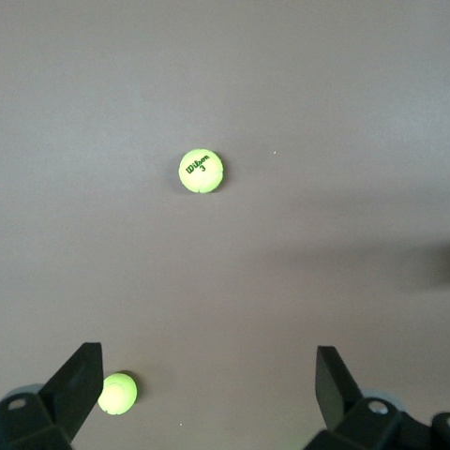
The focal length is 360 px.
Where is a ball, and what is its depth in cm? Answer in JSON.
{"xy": [202, 168], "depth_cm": 54.9}
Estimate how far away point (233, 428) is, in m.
0.688
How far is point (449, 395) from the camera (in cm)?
66.5
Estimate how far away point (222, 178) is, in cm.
61.1
